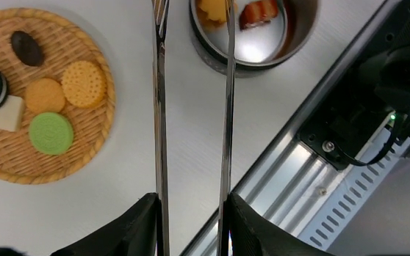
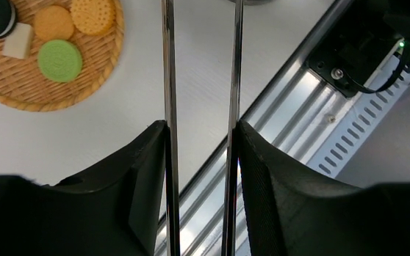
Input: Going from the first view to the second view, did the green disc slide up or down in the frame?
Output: up
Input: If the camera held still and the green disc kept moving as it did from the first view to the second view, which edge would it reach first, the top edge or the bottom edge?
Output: the top edge
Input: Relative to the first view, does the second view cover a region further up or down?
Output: down
